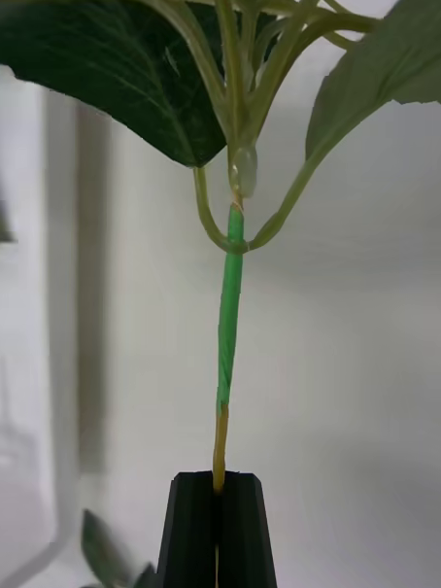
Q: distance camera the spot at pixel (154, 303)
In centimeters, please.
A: The camera is 22.8 centimeters from the spot at pixel (154, 303).
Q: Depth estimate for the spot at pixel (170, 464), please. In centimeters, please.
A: Roughly 25.6 centimeters.
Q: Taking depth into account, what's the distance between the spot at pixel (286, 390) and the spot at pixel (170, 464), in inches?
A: approx 4.0 inches
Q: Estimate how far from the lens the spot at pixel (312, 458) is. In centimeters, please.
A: The camera is 21.8 centimeters from the spot at pixel (312, 458).
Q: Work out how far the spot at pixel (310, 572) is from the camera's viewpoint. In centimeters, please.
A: Somewhere near 23.9 centimeters.
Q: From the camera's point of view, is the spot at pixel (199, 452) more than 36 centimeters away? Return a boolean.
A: False
